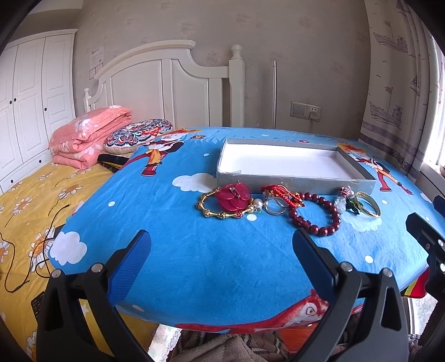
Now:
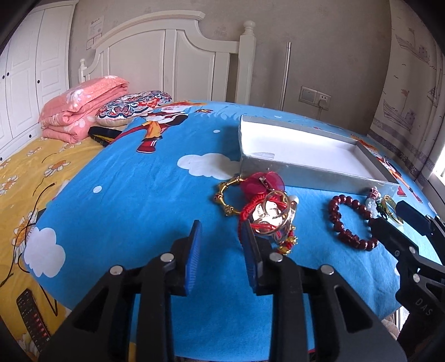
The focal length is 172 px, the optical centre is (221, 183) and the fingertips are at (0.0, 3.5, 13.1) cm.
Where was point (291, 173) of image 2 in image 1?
[259, 183]
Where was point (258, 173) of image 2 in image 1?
[230, 185]
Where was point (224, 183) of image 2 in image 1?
[205, 194]
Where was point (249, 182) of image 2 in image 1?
[222, 192]
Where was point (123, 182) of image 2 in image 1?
[131, 198]
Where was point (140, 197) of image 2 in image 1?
[144, 207]
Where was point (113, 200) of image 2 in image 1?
[124, 210]
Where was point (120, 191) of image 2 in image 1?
[129, 204]
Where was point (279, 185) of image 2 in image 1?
[246, 192]
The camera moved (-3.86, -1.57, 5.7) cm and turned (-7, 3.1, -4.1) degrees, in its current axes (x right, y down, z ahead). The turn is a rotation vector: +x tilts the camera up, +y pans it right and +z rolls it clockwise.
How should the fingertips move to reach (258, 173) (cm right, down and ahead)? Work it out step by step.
Same point in image 1: (230, 185)
Lens distortion: small
Without the rotation = (230, 185) rotated by (7, -3.1, 4.1) degrees = (221, 164)
Shift in x = 221 - 258 = -37 px
Pixels from centre = 221 - 221 = 0 px
Depth = (focal length · move right - pixels from centre · move ahead) / shift = (172 · (-3.86) - 0 · 5.7) / (-37) = (-663.92 - 0) / (-37) = -663.92 / (-37) = 17.9 cm
Right of the camera = (x - centre x) · depth / focal length = (258 - 221) · 17.9 / 172 = 3.9 cm
Down from the camera = (y - centre y) · depth / focal length = (173 - 183) · 17.9 / 172 = -1.0 cm
Offset = (right, down, depth) - fingertips = (3.9, -1.0, 17.9) - (0.0, 3.5, 13.1) = (3.9, -4.5, 4.8) cm
If I closed now, would that point be between the fingertips? no
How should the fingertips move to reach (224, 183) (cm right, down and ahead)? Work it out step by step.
Same point in image 1: (205, 194)
Lens distortion: small
Without the rotation = (205, 194) rotated by (7, -3.1, 4.1) degrees = (196, 171)
Shift in x = 196 - 224 = -28 px
Pixels from centre = 196 - 221 = -25 px
Depth = (focal length · move right - pixels from centre · move ahead) / shift = (172 · (-3.86) - (-25) · 5.7) / (-28) = (-663.92 - (-142.5)) / (-28) = -521.42 / (-28) = 18.6 cm
Right of the camera = (x - centre x) · depth / focal length = (224 - 221) · 18.6 / 172 = 0.3 cm
Down from the camera = (y - centre y) · depth / focal length = (183 - 183) · 18.6 / 172 = 0.0 cm
Offset = (right, down, depth) - fingertips = (0.3, 0.0, 18.6) - (0.0, 3.5, 13.1) = (0.3, -3.5, 5.5) cm
If I closed now, would that point be between the fingertips? no
